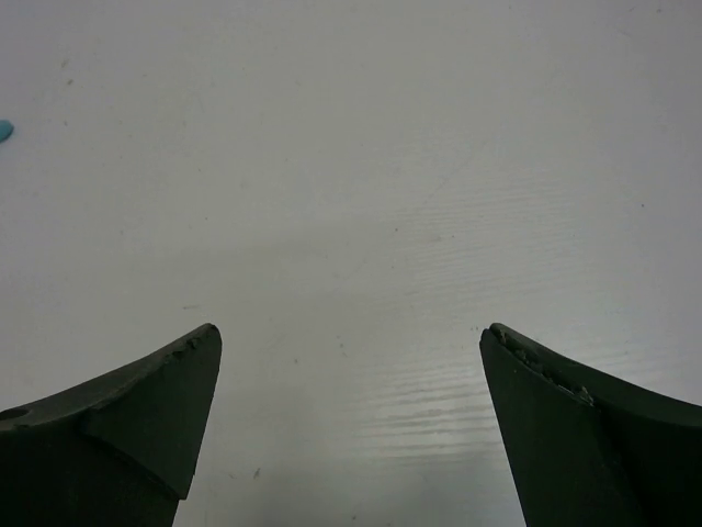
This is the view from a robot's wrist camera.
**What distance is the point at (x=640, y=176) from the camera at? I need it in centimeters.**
24.1

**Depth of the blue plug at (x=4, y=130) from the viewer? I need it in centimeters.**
34.4

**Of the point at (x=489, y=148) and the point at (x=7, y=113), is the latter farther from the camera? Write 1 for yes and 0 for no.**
1

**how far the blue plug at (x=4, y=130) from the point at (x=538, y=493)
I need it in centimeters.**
43.8

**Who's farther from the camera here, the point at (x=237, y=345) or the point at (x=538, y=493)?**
point at (x=237, y=345)

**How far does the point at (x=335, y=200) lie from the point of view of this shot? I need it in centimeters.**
26.9

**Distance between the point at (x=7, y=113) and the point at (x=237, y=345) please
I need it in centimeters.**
30.6

